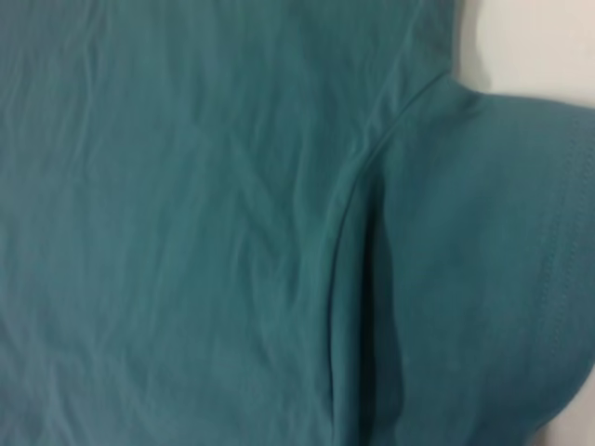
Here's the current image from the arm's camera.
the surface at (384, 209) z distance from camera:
24.2 centimetres.
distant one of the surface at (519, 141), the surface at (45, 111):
The surface at (45, 111).
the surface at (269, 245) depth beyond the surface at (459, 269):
5.0 centimetres.
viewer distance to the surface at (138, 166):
33.3 centimetres.
